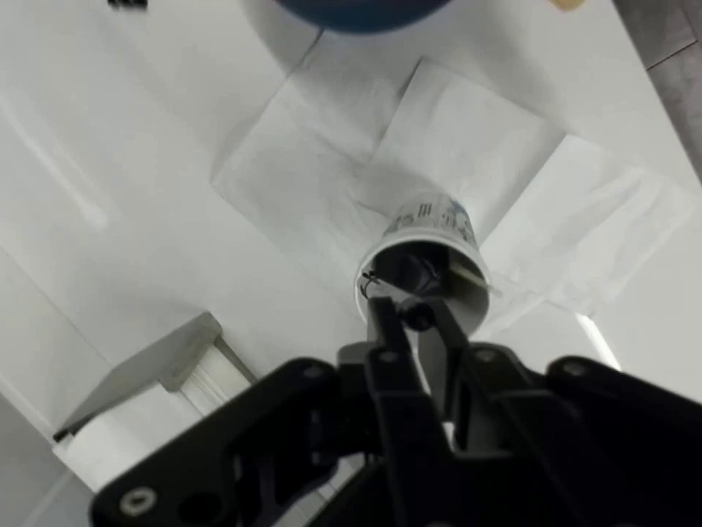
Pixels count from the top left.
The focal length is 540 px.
### i need the depth for the spot at (61, 59)
(Unit: cm)
45.8 cm

### How do the spot at (324, 368) and the spot at (635, 147) compare, which is closer to the camera?
the spot at (324, 368)

### is the spot at (164, 197) behind the spot at (632, 159) depth-wise
yes

### Find the depth of the spot at (126, 476). (Unit: cm)
8.8 cm

